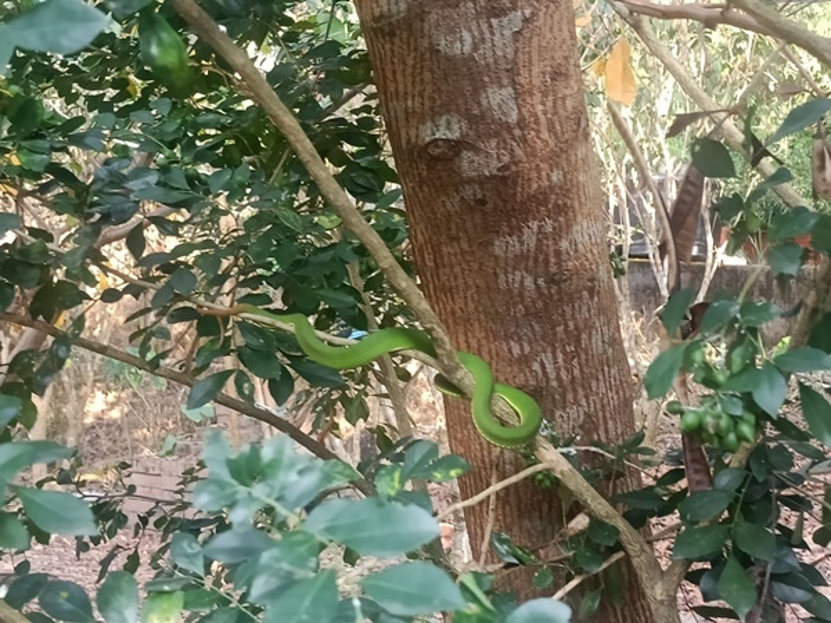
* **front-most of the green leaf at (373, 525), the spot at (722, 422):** green leaf at (373, 525)
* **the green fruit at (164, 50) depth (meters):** 0.98
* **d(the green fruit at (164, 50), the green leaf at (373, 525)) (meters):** 0.45
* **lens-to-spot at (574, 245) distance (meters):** 1.31
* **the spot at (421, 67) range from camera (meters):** 1.26
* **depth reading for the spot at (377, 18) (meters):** 1.26
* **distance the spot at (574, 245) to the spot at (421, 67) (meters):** 0.24
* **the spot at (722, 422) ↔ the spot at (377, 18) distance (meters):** 0.55
